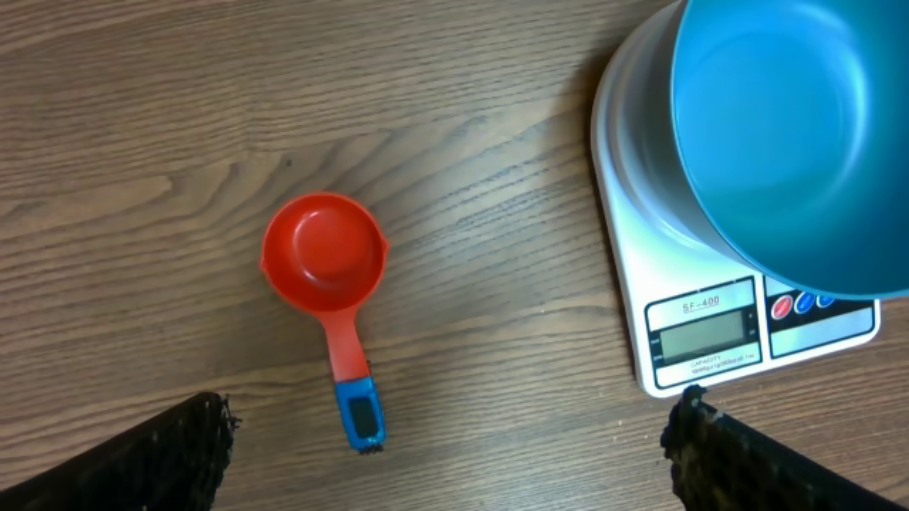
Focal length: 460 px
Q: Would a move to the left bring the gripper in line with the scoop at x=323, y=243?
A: yes
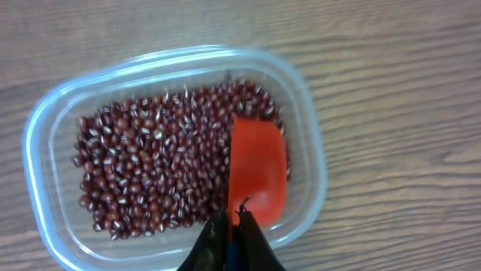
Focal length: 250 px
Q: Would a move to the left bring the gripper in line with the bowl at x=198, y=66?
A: yes
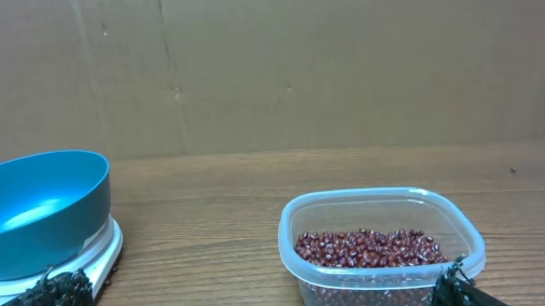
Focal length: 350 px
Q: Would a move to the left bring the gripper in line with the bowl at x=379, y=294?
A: no
